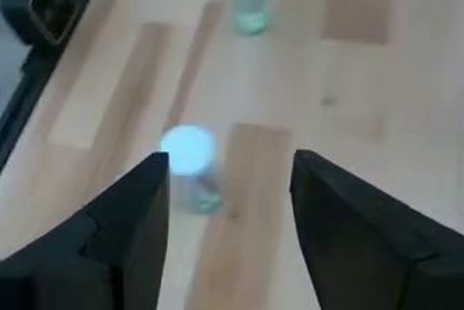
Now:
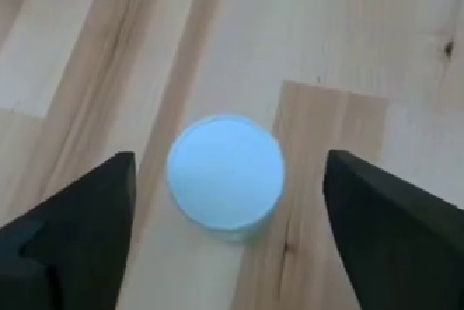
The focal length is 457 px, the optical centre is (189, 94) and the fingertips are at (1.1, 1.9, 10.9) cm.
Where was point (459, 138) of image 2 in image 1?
[334, 152]
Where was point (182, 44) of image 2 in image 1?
[173, 103]
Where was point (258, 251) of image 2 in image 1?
[216, 217]
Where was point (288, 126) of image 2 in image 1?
[233, 149]
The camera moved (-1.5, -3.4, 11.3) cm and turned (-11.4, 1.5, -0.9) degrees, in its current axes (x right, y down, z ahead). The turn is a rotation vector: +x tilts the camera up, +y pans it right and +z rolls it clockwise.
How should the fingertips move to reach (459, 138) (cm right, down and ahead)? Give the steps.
Same point in image 1: (334, 152)
Lens distortion: small
Corrected for the turn = (334, 152) rotated by (11.4, -1.5, 0.9) degrees = (320, 63)
Disparity in x = 320 - 459 = -139 px
Pixels from centre = 320 - 189 = 131 px
Depth = (focal length * move right - pixels from centre * move ahead) / disparity = (457 * (-1.5) - 131 * 11.3) / (-139) = (-685.5 - 1480.3) / (-139) = -2165.8 / (-139) = 15.6 cm
Right of the camera = (x - centre x) * depth / focal length = (459 - 189) * 15.6 / 457 = 9.2 cm
Down from the camera = (y - centre y) * depth / focal length = (138 - 94) * 15.6 / 457 = 1.5 cm
From the fingertips = (right, down, depth) - fingertips = (9.2, 1.5, 15.6) - (1.1, 1.9, 10.9) = (8.1, -0.4, 4.7) cm
Would closing now pinch that exact spot? no
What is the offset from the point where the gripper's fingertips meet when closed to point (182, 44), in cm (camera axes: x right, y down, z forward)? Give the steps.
Same point in image 1: (173, 103)
Lens distortion: small
Corrected for the turn = (173, 103) rotated by (11.4, -1.5, 0.9) degrees = (161, 11)
Disparity in y = 11 - 44 = -33 px
Pixels from centre = 11 - 94 = -83 px
Depth = (focal length * move down - pixels from centre * move ahead) / disparity = (457 * (-3.4) - (-83) * 11.3) / (-33) = (-1553.8 - (-937.9)) / (-33) = -615.9 / (-33) = 18.7 cm
Right of the camera = (x - centre x) * depth / focal length = (182 - 189) * 18.7 / 457 = -0.3 cm
Down from the camera = (y - centre y) * depth / focal length = (44 - 94) * 18.7 / 457 = -2.0 cm
From the fingertips = (right, down, depth) - fingertips = (-0.3, -2.0, 18.7) - (1.1, 1.9, 10.9) = (-1.4, -3.9, 7.8) cm
Would closing now pinch that exact spot? no
